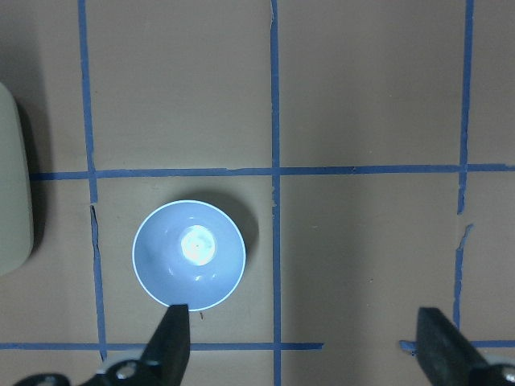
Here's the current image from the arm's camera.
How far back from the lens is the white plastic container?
approx. 456mm

